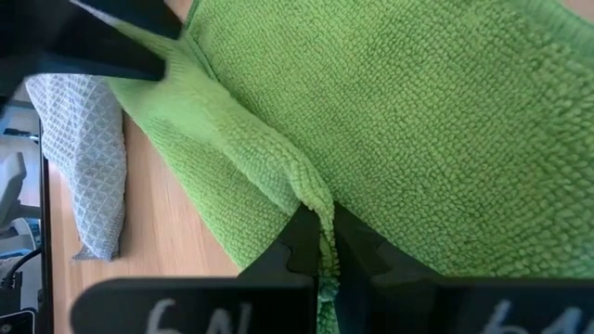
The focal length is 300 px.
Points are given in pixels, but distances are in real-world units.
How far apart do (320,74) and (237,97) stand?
0.045m

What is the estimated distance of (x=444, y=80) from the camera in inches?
3.63

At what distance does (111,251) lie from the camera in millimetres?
200

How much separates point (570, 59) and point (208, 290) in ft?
0.325

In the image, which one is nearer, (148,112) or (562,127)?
(562,127)

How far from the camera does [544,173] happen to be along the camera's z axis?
3.06 inches

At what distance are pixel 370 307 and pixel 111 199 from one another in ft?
0.655

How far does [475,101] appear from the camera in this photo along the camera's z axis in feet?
0.288

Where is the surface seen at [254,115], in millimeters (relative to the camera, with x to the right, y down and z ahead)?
(-19, -24, 136)

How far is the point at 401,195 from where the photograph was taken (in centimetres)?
9.7

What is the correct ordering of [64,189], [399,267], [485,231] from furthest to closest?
[64,189]
[485,231]
[399,267]

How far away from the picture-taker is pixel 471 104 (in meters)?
0.088

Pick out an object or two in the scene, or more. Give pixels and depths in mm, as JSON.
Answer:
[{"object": "green towel", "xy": [316, 189], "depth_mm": 101}]

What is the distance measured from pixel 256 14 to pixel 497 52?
10.2cm

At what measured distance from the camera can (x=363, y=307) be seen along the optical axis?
0.206ft

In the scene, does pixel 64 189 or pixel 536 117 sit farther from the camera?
pixel 64 189

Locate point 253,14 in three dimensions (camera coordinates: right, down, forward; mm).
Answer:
(-20, -73, 142)

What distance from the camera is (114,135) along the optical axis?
20.8cm
